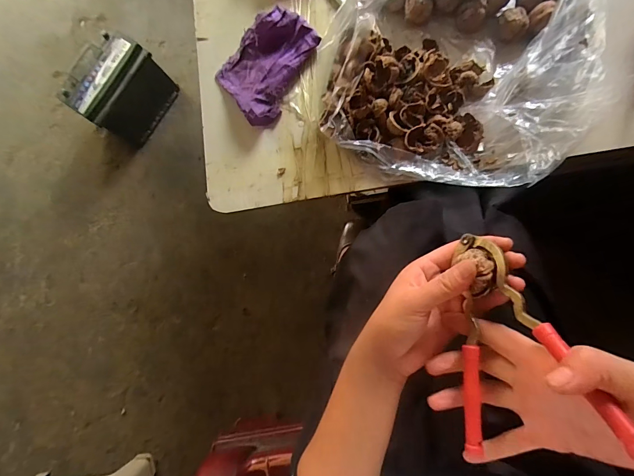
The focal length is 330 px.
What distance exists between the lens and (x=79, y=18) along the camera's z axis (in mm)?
1007

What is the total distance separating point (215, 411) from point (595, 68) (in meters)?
1.01

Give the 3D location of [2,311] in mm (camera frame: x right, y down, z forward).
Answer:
(-900, 209, 957)

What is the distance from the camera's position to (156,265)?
0.96 meters

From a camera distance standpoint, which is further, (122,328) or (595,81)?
(122,328)

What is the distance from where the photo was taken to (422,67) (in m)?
0.42

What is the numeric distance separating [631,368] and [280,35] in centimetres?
50.3

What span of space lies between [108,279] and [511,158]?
99.6 centimetres

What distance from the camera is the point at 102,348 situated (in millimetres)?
945

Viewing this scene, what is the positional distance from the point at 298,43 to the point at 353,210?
473mm

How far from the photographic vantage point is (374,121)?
434mm

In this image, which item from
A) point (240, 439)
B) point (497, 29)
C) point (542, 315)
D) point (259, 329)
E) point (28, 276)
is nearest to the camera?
point (542, 315)

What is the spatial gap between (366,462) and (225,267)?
2.326ft

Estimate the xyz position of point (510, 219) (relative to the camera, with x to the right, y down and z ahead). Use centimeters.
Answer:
(21.5, -2.1, 37.0)

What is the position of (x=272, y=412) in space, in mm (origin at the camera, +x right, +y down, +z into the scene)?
(-111, 435, 832)

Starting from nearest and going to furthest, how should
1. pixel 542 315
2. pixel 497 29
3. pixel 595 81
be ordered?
pixel 542 315
pixel 595 81
pixel 497 29

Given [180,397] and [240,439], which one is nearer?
[240,439]

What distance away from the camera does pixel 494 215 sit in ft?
1.21

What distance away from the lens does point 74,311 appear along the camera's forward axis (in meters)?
0.96

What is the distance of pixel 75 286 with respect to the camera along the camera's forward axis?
3.121 ft

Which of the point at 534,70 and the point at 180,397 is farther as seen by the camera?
the point at 180,397

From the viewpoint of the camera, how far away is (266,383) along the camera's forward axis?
85.5 cm

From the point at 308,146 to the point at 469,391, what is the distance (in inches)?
13.56
